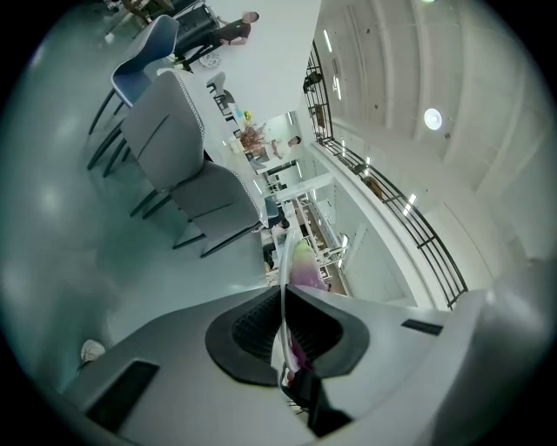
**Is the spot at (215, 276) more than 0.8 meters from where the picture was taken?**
yes

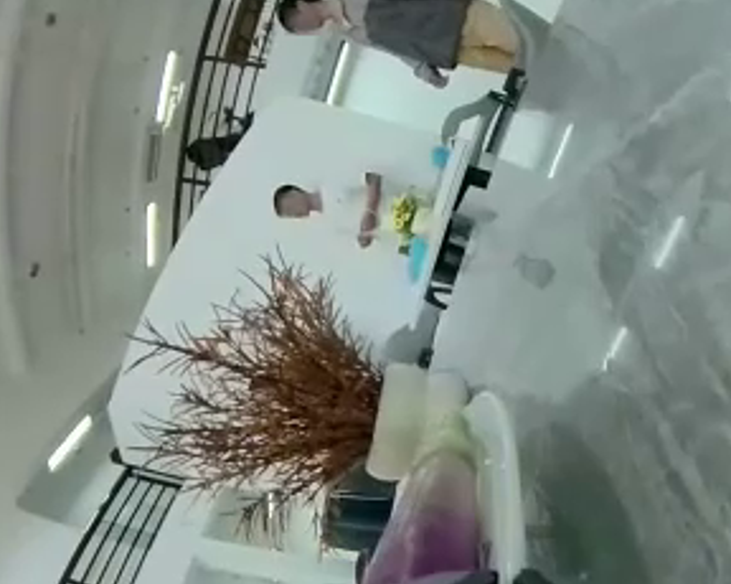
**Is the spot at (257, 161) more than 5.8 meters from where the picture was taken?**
no

